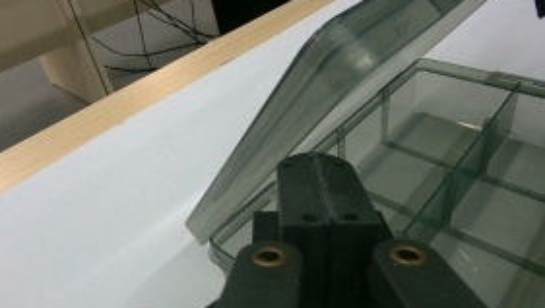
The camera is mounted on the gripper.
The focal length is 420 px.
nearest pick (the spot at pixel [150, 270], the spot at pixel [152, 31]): spot at pixel [150, 270]
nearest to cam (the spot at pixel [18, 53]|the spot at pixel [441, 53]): spot at pixel [441, 53]
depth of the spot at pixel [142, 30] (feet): 7.0
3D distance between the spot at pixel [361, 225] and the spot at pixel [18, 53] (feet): 5.4
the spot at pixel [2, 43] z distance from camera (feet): 4.5
